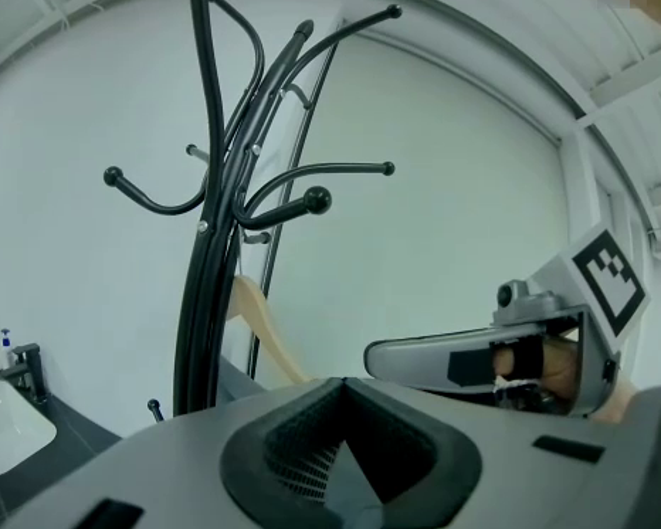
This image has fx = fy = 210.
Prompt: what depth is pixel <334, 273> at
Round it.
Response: 68 cm

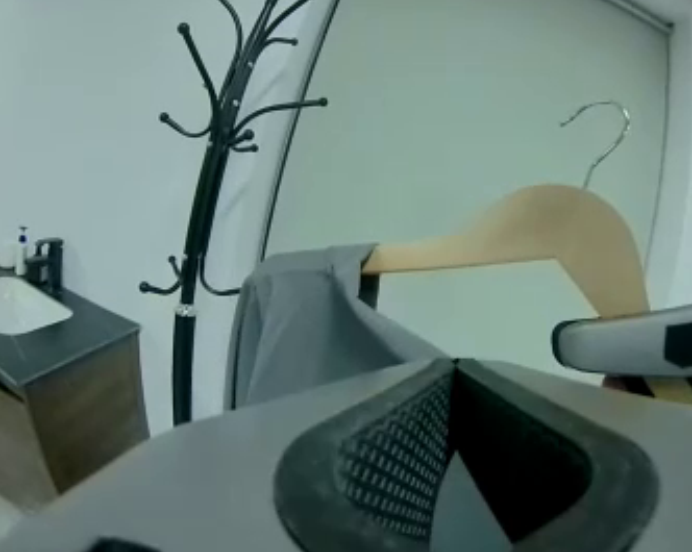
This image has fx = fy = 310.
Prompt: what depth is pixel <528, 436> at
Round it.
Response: 7 cm

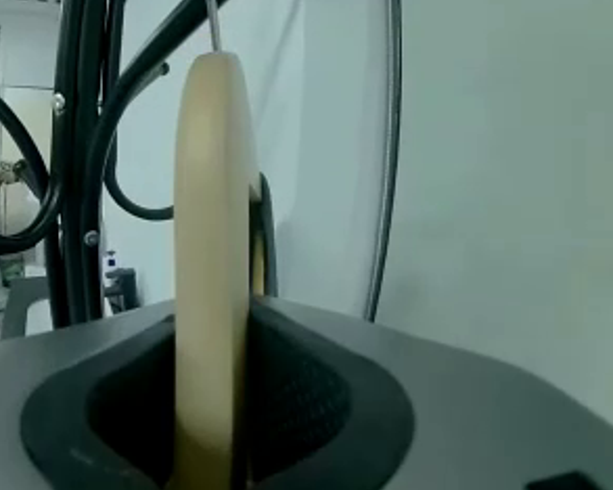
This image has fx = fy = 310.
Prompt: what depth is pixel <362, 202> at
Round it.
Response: 50 cm

